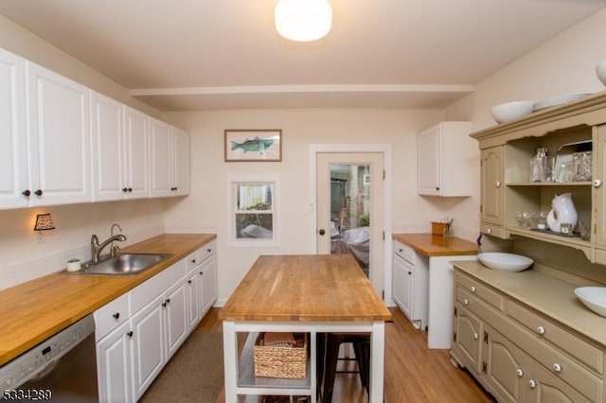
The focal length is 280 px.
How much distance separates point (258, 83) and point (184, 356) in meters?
2.67

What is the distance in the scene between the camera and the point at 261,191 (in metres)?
3.66

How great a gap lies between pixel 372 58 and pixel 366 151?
1385mm

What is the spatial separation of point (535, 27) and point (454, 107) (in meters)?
1.43

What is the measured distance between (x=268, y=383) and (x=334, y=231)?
7.58ft

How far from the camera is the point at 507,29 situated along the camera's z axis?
76.8 inches

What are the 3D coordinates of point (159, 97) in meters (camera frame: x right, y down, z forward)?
(-1.55, -1.12, 3.07)

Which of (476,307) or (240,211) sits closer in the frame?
(476,307)

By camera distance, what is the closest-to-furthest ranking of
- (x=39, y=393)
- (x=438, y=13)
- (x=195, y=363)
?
(x=39, y=393) < (x=438, y=13) < (x=195, y=363)

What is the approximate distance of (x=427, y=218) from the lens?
11.9 ft

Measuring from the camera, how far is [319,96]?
310 centimetres

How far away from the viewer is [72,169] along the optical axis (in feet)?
5.80

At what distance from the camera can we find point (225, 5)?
5.50ft

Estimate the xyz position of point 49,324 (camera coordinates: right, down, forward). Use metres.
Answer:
(-1.13, 0.55, 1.27)

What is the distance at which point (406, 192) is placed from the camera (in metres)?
3.62

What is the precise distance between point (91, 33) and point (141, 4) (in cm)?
59

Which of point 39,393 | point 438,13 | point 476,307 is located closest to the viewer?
point 39,393

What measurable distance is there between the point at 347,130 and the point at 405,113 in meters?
0.76

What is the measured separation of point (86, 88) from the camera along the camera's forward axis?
1.90m

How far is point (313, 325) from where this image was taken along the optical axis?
1.46 meters

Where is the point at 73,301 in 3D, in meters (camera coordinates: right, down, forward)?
(-1.23, 0.53, 1.52)

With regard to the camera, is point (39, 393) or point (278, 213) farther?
point (278, 213)

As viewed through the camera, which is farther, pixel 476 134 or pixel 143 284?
pixel 476 134
